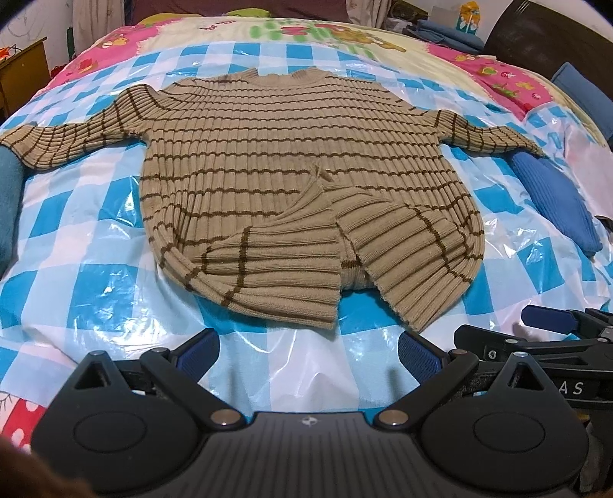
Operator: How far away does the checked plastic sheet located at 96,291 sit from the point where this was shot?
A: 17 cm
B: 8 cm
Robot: A: 17 cm
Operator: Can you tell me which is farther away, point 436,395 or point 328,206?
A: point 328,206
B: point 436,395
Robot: A: point 328,206
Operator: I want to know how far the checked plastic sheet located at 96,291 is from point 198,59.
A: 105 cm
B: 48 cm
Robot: B: 48 cm
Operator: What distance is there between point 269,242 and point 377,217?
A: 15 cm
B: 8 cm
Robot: B: 8 cm
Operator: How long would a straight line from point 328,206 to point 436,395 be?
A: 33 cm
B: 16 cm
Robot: B: 16 cm
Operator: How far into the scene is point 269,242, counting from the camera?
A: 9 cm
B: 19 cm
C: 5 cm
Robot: B: 19 cm
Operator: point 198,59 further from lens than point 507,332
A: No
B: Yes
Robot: B: Yes
